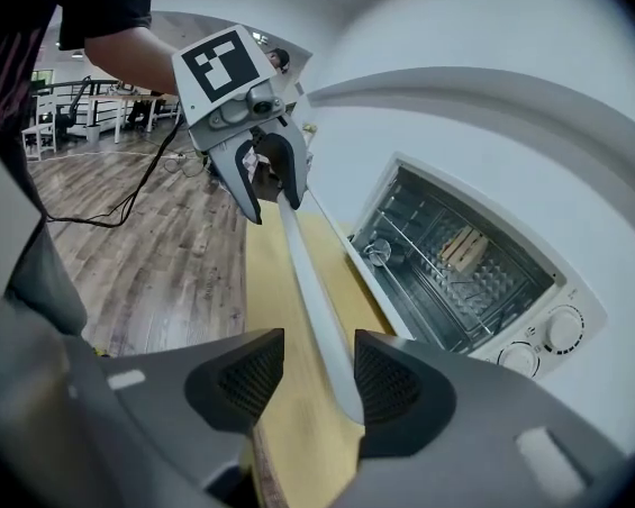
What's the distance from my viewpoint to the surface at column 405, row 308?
Close to 12.6 inches.

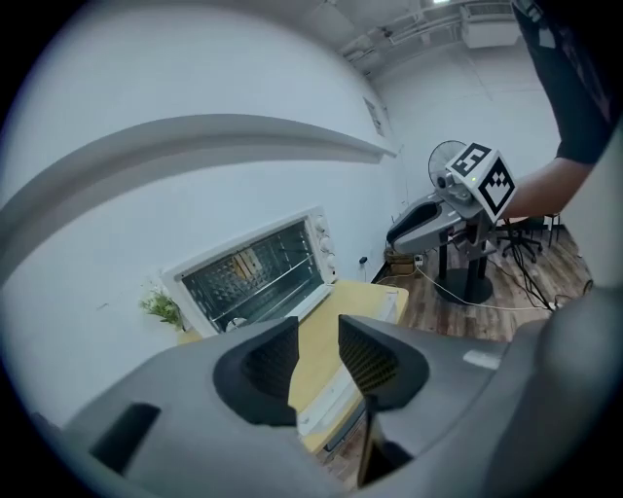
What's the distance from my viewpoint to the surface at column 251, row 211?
Close to 25.9 inches.

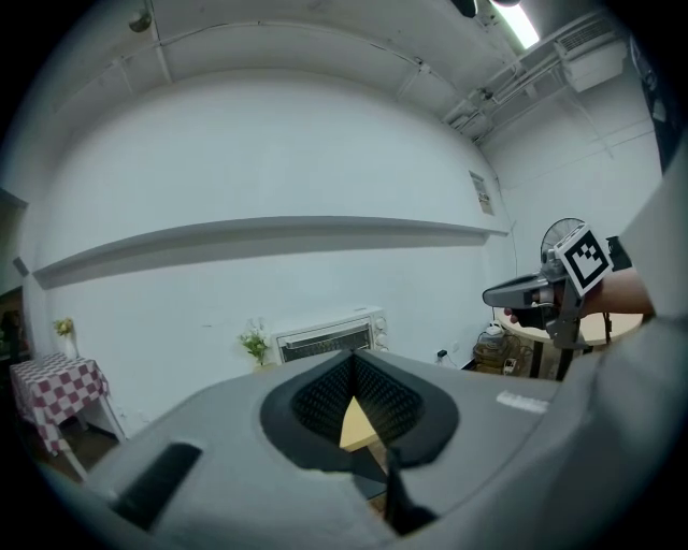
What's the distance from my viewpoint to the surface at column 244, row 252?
Close to 31.4 inches.

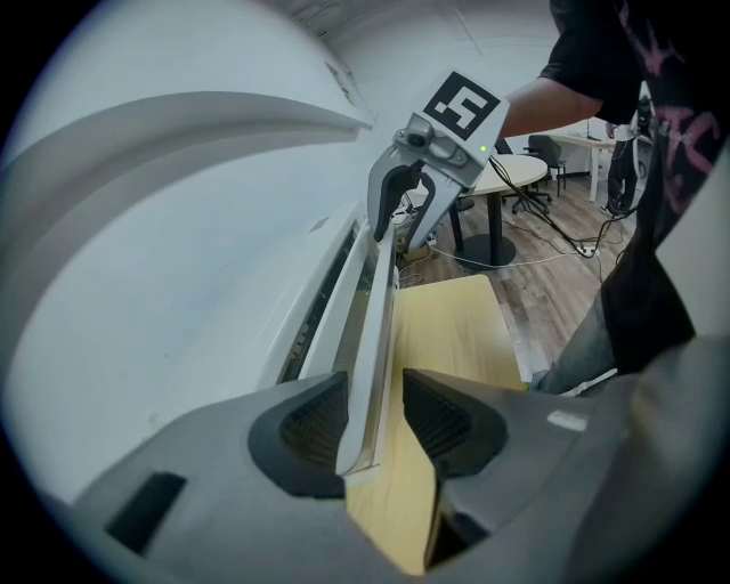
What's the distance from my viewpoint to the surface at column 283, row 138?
Close to 24.5 inches.

